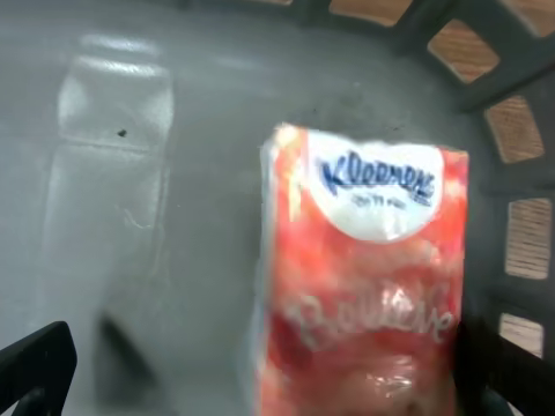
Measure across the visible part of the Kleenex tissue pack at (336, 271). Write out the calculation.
Real size ≈ 4.7 cm
Opposite edges: (262, 269), (462, 275)
Size in the image = √((462 - 262)² + (275 - 269)²) = 200 px
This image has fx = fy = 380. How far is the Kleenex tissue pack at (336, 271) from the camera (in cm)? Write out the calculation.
Depth = focal length · real size / size in the image = 380 · 4.7 / 200 = 8.9 cm
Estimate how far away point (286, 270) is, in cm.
8.4
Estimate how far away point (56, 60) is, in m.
0.111
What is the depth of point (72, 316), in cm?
11.0
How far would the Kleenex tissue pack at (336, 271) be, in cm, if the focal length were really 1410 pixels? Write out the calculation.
Depth = focal length · real size / size in the image = 1410 · 4.7 / 200 = 33.1 cm
